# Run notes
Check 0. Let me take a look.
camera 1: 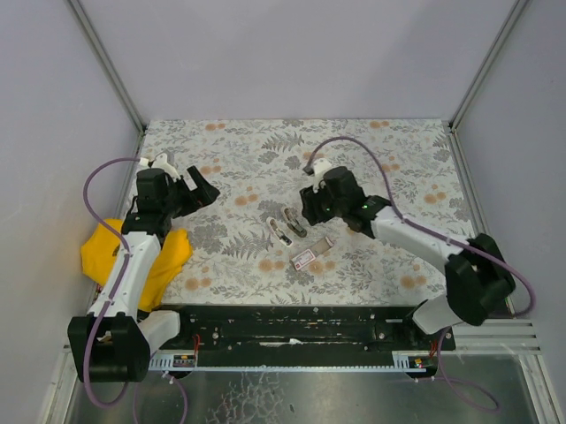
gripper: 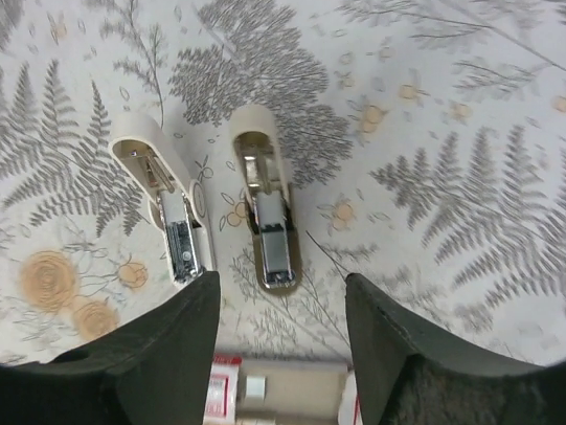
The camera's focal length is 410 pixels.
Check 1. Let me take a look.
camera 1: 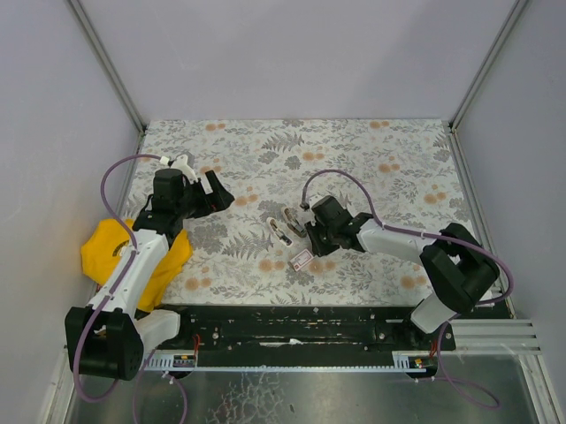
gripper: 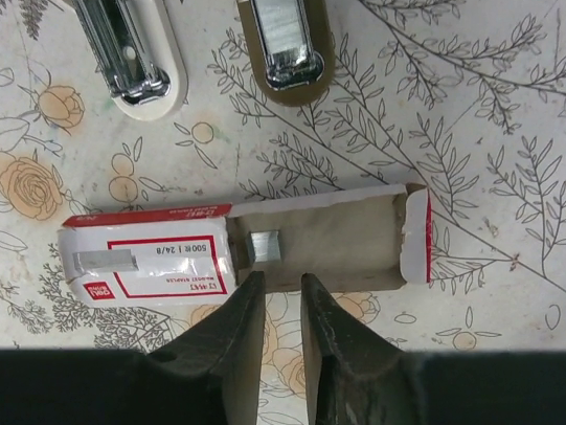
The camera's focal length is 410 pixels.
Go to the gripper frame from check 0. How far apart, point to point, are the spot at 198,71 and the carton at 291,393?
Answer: Roughly 20.5 centimetres in a straight line.
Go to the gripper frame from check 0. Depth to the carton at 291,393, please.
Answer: Roughly 24.3 centimetres.
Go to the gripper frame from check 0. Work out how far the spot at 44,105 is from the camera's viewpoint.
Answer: Roughly 26.2 centimetres from the viewpoint.
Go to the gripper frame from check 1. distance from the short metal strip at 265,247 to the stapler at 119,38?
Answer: Roughly 8.5 centimetres in a straight line.
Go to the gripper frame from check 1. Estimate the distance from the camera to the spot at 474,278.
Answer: About 15.4 centimetres.
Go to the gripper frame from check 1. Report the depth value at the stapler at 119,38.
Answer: Somewhere near 13.4 centimetres.
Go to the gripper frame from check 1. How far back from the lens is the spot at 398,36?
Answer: 13.5 centimetres, roughly.
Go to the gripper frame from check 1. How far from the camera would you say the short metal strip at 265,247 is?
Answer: Close to 15.1 centimetres.
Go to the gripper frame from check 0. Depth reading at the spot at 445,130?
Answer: About 24.1 centimetres.
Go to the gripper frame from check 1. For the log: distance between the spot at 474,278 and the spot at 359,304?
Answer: It comes to 4.5 centimetres.
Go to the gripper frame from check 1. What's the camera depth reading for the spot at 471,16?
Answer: 13.0 centimetres or so.
